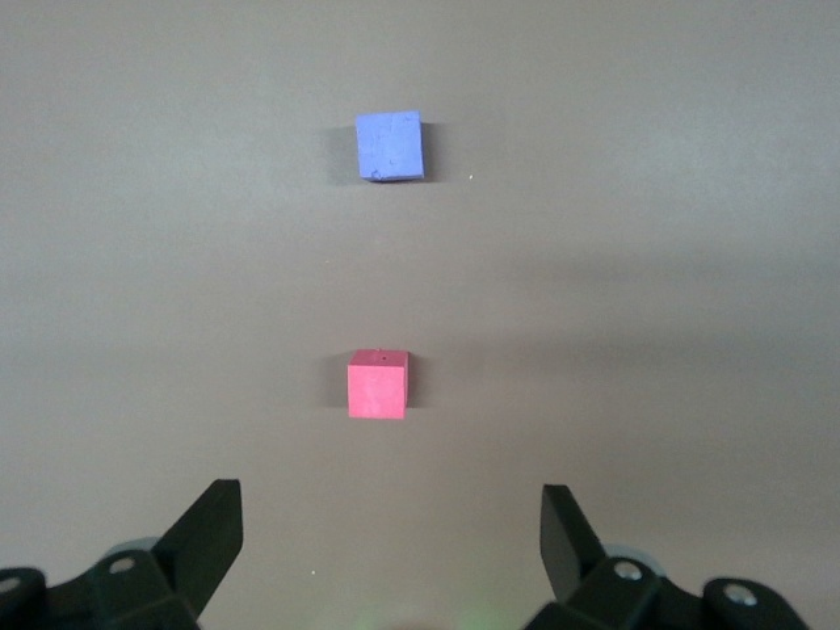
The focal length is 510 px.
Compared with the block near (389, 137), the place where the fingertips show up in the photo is lower.
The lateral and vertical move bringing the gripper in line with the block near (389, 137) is 2.4 centimeters to the left and 20.8 centimeters up.
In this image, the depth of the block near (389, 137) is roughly 48.5 centimeters.
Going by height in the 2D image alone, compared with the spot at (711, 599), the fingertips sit higher.
